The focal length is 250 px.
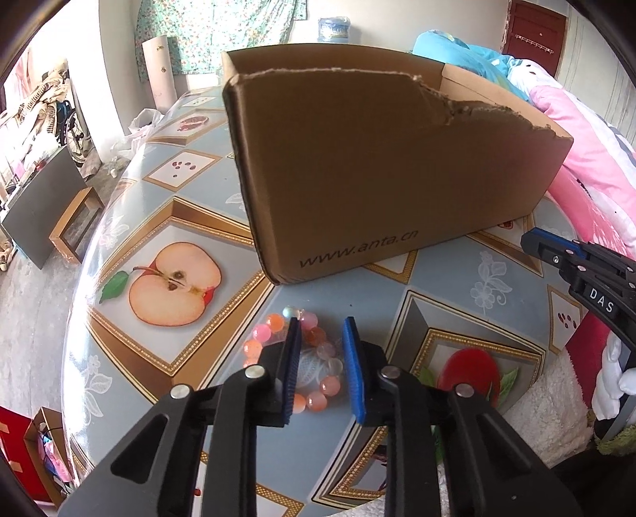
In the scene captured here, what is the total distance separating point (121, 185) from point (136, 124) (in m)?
1.592

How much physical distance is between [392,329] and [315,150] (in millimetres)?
103

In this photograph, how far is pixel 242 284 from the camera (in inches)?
5.69

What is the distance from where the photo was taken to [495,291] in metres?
0.147

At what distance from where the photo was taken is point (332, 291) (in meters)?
0.144

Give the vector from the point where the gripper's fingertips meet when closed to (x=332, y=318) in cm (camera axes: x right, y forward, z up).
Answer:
(0.8, 0.4, 0.7)

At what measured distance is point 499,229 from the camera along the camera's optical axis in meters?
0.186

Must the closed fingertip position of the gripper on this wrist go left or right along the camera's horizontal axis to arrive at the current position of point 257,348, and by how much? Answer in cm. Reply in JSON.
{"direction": "left", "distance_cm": 3.1}

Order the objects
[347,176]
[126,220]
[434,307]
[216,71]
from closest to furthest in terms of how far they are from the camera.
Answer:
[347,176], [434,307], [126,220], [216,71]

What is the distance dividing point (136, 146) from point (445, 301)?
168.4cm

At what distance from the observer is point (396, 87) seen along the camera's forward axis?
6.0 centimetres

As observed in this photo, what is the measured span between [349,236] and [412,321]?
0.206 feet

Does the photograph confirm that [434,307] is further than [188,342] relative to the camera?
Yes

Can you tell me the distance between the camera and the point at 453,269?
15.7cm

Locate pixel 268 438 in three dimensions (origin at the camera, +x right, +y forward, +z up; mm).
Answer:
(-24, 95, -82)

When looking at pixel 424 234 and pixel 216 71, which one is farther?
pixel 216 71

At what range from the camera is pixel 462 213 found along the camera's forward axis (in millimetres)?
142

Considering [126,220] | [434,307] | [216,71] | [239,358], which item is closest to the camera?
[239,358]

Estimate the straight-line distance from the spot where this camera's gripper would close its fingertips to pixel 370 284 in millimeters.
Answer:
44

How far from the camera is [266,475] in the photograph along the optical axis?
0.275 feet

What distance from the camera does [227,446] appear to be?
4.6 centimetres

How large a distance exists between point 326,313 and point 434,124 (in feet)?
0.358

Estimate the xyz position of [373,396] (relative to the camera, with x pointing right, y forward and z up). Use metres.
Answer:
(0.018, 0.071, -0.042)

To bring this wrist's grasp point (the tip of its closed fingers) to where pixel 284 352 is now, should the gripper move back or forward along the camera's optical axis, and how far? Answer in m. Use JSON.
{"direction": "back", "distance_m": 0.042}

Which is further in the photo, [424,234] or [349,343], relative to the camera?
[424,234]

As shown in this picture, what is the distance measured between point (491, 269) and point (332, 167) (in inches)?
6.15

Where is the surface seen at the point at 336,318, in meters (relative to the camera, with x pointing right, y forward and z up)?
(0.010, 0.135, -0.028)
